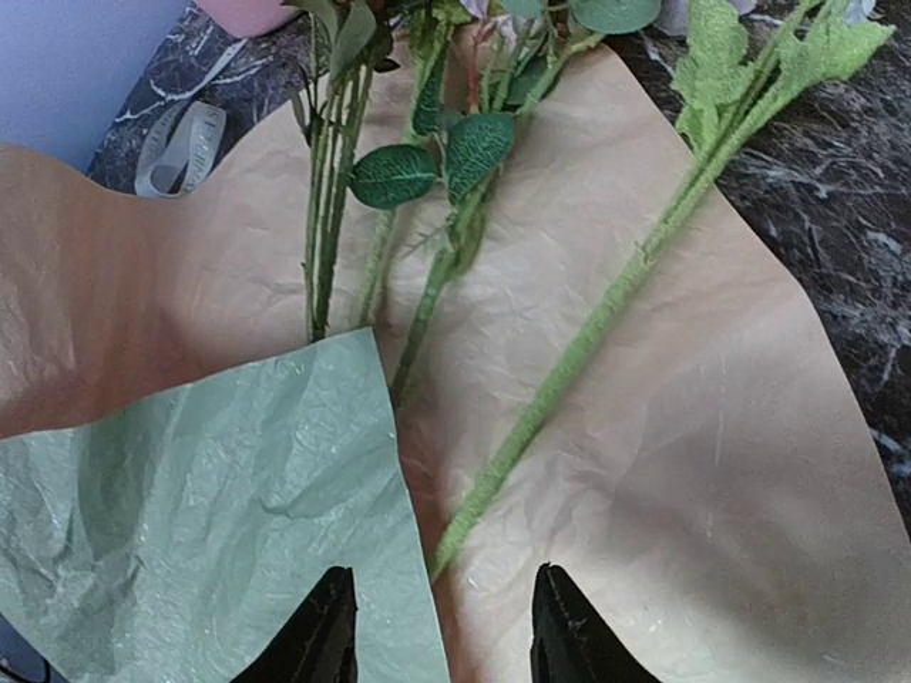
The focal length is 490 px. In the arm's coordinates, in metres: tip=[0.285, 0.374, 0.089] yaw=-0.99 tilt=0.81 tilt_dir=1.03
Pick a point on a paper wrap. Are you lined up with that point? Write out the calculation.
Paper wrap: pixel (703, 484)
Where the gripper would land if it went straight down: (535, 540)
Error right in the picture: about 0.060 m
Error up in the picture: about 0.017 m
Picture right, in the arm's axes = (cos(yaw), sin(yaw)) = (cos(-0.99), sin(-0.99)) = (0.549, -0.836)
Picture up, in the arm's axes = (-sin(yaw), cos(yaw)) = (0.836, 0.549)
Move = error right * picture right + error up * picture up = 0.060 * (0.549, -0.836) + 0.017 * (0.836, 0.549) = (0.047, -0.041) m
New position = tip + move = (0.285, 0.374) + (0.047, -0.041) = (0.332, 0.333) m
Distance to move = sqrt(0.047^2 + (-0.041)^2) = 0.062 m
Lined up (within 0.02 m)? 0.062 >= 0.02, so no
